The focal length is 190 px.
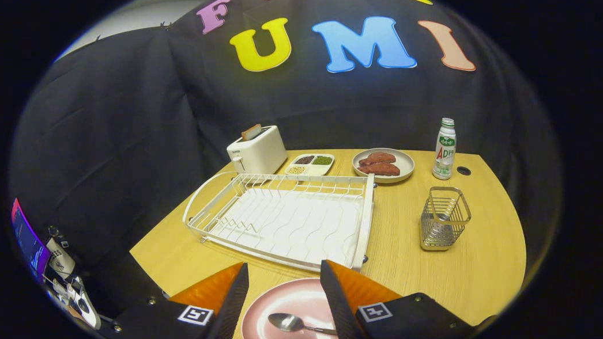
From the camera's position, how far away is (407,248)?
0.276 metres

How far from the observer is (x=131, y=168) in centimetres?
65.9

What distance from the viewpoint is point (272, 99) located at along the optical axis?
771mm

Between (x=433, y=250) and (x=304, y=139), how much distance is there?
0.694m

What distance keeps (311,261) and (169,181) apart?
0.943m

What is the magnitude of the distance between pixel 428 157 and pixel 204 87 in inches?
42.66

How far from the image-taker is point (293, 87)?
28.18 inches

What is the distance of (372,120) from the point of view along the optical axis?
2.232 feet

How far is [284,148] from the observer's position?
746 mm

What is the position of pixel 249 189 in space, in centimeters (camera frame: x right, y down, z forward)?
(-16.3, 7.2, 58.0)

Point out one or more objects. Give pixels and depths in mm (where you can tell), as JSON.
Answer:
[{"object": "small wire basket", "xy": [444, 217]}, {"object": "drink bottle", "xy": [444, 148], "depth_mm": 396}, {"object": "metal spoon", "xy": [291, 323], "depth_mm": 169}, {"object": "white toaster", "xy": [257, 148], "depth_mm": 580}, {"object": "divided snack tray", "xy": [310, 163], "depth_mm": 665}, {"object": "white wire dish rack", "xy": [280, 217]}]

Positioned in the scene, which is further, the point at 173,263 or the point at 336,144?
the point at 336,144

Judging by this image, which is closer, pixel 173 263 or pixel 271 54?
pixel 173 263

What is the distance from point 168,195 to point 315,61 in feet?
3.442

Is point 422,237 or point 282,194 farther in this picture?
point 282,194

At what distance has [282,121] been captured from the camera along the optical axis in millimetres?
815

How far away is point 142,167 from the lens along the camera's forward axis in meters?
0.717

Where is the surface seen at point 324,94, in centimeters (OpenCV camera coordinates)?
(9.6, -34.2, 69.4)
